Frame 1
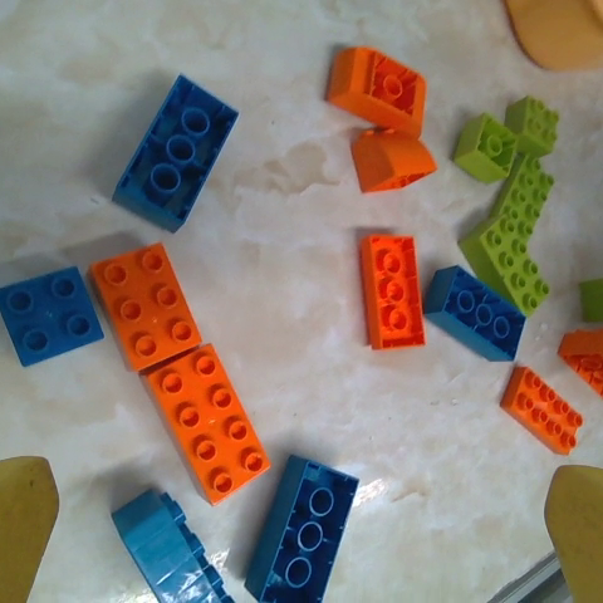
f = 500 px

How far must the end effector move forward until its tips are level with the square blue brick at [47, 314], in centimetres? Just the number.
9.9
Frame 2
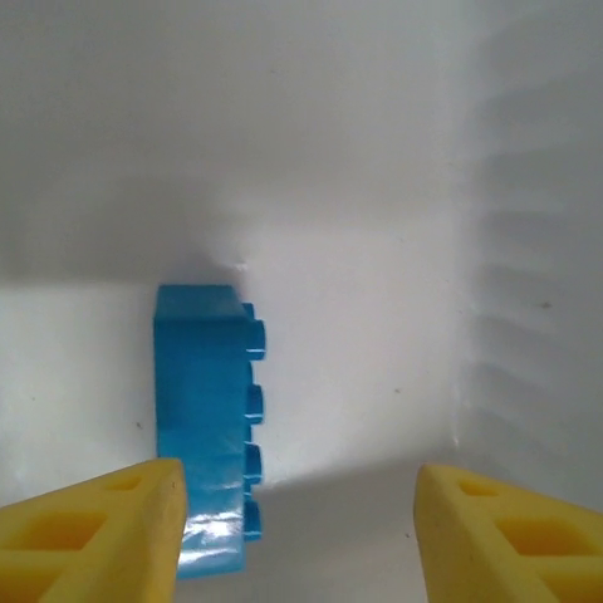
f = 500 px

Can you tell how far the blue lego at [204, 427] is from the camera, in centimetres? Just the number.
10.4
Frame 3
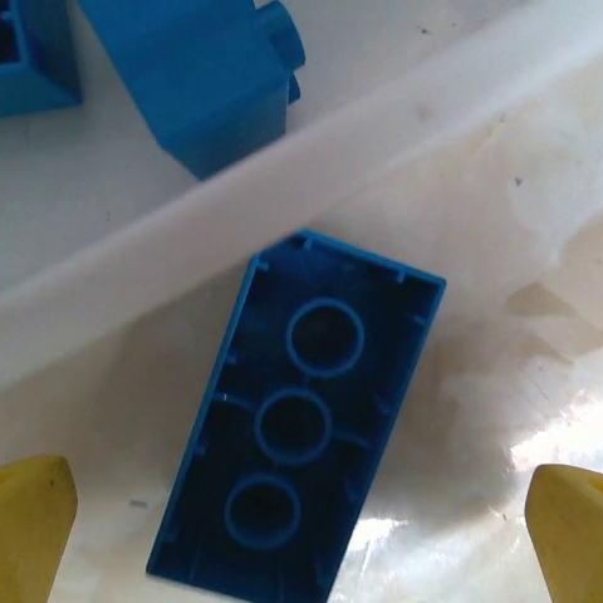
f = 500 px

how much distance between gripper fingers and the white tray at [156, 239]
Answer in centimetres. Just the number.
5.6
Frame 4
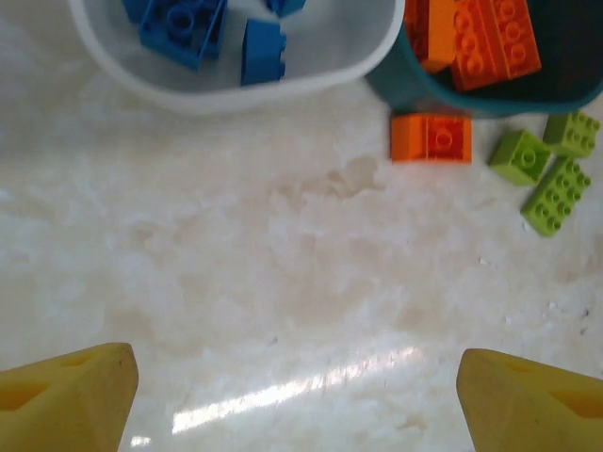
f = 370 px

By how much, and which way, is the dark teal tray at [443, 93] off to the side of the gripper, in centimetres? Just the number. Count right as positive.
+8.1
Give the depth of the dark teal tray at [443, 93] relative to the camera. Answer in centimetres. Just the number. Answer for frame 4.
20.7
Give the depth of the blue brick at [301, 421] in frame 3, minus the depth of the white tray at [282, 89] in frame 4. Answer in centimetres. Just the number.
-9.2
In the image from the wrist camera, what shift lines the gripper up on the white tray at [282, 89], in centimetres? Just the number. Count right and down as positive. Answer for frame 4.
[-0.8, -5.4]
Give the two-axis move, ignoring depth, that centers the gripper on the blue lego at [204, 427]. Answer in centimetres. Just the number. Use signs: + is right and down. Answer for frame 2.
[-2.1, -0.3]
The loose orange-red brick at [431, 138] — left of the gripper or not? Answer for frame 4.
No.
